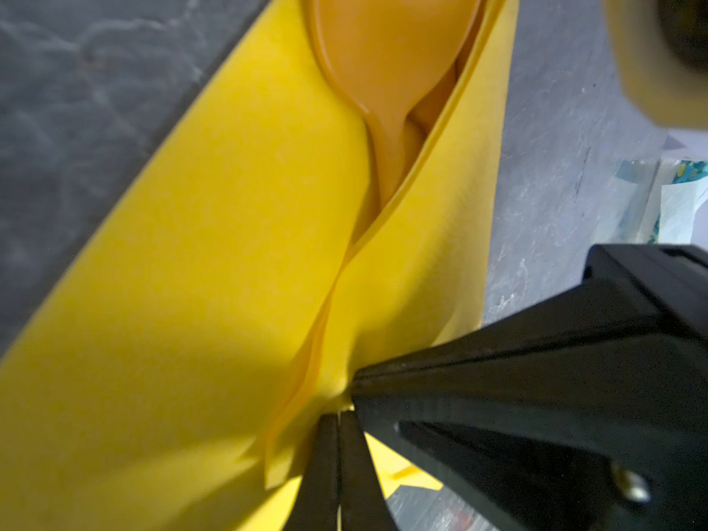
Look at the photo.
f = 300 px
In this image, the depth of the spot at pixel (503,287) is roughly 17.0 centimetres.
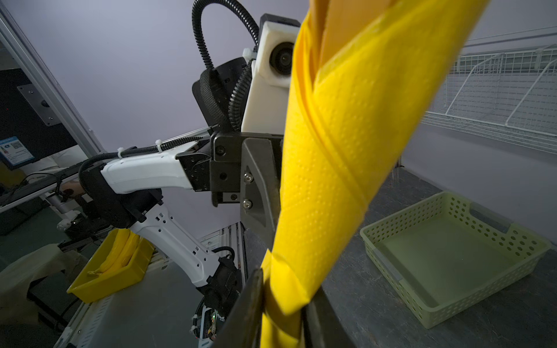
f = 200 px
In this image, the depth of the spot at pixel (284,85) is roughly 13.9 centimetres.
